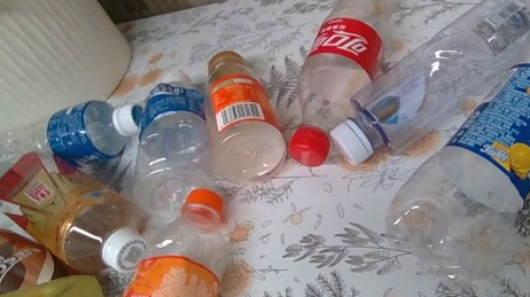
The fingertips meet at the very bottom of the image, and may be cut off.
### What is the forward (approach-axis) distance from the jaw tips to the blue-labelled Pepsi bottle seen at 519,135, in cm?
About 15.6 centimeters.

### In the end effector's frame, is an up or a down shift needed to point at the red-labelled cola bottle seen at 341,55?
Down.

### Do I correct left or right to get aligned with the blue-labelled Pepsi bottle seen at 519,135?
Right.

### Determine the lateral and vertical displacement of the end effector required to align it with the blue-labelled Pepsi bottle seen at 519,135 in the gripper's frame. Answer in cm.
Right by 11.2 centimeters, down by 4.2 centimeters.

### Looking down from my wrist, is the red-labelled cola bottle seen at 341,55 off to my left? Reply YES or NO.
NO.

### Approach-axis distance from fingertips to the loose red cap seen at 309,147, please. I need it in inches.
About 8.8 inches.

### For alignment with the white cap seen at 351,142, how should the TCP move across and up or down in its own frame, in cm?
Right by 2.2 centimeters, down by 7.7 centimeters.

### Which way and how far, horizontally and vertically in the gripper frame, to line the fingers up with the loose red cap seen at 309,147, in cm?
Left by 0.8 centimeters, down by 8.4 centimeters.

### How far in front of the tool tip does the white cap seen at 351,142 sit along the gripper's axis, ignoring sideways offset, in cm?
About 21.7 centimeters.

